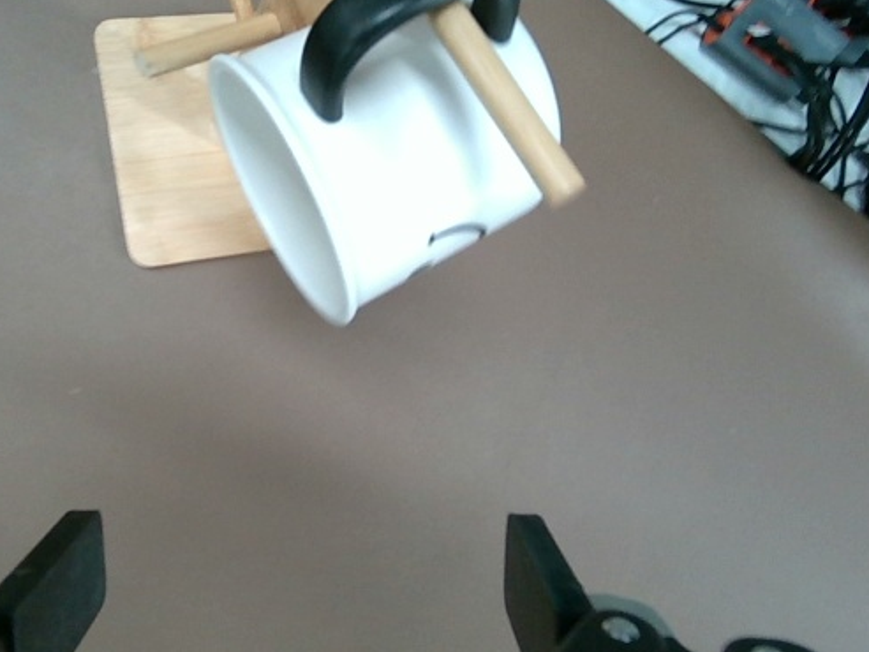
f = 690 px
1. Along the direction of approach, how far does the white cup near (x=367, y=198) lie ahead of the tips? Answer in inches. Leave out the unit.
1.3
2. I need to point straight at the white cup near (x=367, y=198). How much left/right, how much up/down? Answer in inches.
right 0.6; up 3.4
